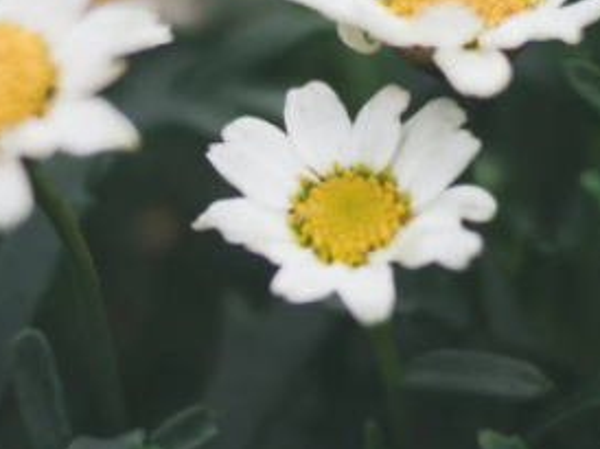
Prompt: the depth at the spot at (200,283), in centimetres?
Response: Somewhere near 29.6 cm.

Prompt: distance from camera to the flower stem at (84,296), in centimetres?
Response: Approximately 22.3 cm.

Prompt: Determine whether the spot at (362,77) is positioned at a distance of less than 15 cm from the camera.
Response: No

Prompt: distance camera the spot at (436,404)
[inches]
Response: I'd say 10.8 in.

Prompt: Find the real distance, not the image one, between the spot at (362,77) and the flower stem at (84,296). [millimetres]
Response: That's roughly 79 mm.

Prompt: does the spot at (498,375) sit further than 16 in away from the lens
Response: No

